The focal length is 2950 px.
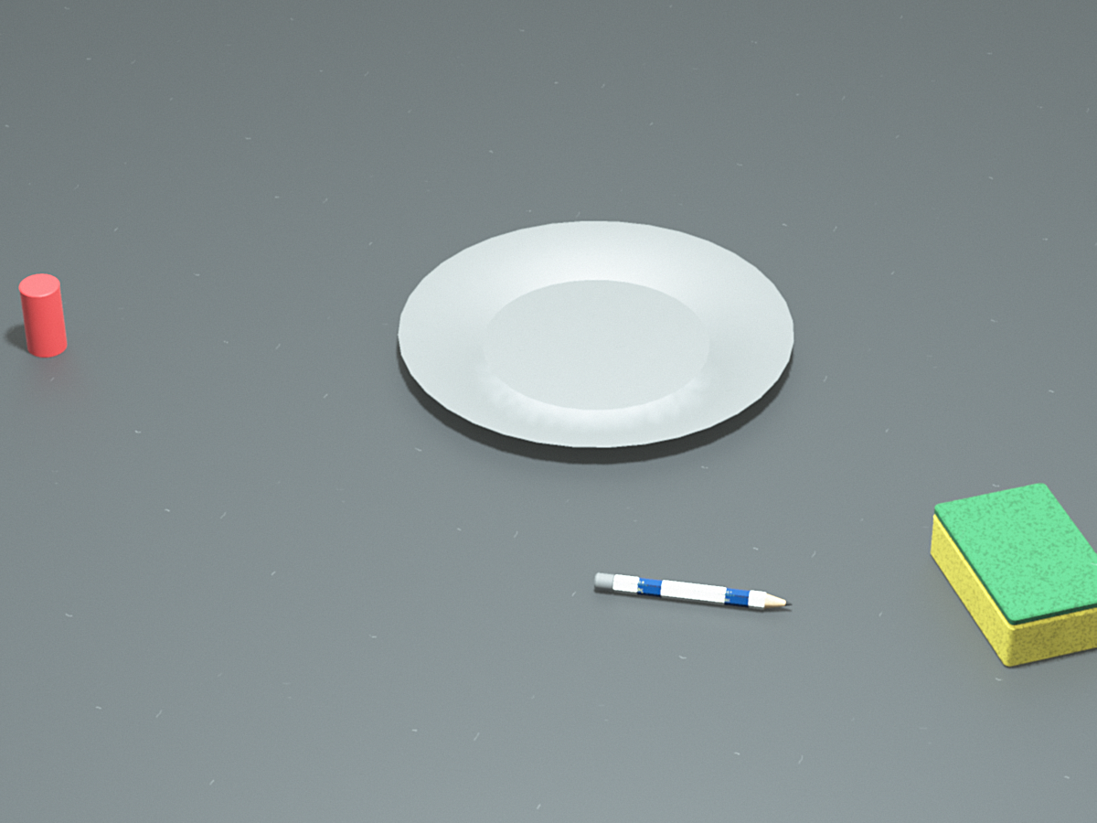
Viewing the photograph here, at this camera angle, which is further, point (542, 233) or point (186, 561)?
point (542, 233)

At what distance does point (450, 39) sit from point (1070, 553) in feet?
2.599

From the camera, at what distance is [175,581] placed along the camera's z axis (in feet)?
5.875

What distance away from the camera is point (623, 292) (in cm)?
203.1

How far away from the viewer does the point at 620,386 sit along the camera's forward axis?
1.942 m

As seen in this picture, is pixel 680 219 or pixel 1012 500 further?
pixel 680 219

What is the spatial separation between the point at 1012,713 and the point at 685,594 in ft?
0.686

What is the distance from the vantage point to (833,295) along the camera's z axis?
6.669ft

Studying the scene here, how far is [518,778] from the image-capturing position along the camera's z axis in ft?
5.412

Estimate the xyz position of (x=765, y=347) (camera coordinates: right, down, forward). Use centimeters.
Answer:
(14.4, -4.3, 196.1)

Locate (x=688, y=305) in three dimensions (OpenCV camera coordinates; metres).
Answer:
(0.096, -0.072, 2.017)

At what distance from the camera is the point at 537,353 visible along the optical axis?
1973mm

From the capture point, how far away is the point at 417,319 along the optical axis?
1988 millimetres

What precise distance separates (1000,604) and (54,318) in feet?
2.188

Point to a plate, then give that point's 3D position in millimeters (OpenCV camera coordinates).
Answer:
[596,334], at (32, -52, 1991)

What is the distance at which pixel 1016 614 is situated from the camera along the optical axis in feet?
5.583

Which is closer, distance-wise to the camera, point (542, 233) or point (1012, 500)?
point (1012, 500)

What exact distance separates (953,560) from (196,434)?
497mm

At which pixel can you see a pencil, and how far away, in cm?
(686, 592), 176.6 cm
